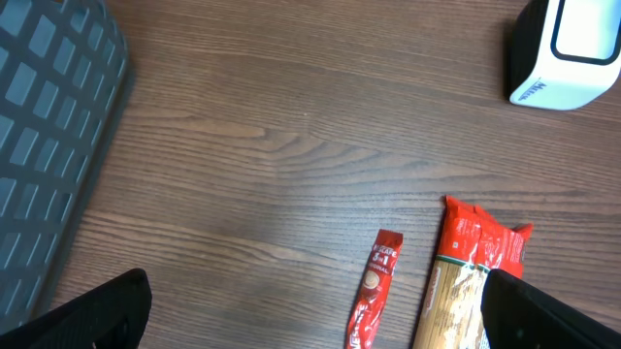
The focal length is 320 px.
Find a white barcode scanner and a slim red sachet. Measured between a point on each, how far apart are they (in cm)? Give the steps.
White barcode scanner: at (566, 47), depth ≈ 32.0 cm
Slim red sachet: at (363, 326), depth ≈ 30.4 cm
Difference across the image ≈ 34.9 cm
Depth difference = 32.0 − 30.4 = 1.6 cm
Distance = √(difference across the image² + depth difference²) = √(34.9² + 1.6²) = 34.9 cm
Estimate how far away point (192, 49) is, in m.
0.371
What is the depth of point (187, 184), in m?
0.336
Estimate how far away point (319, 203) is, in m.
0.339
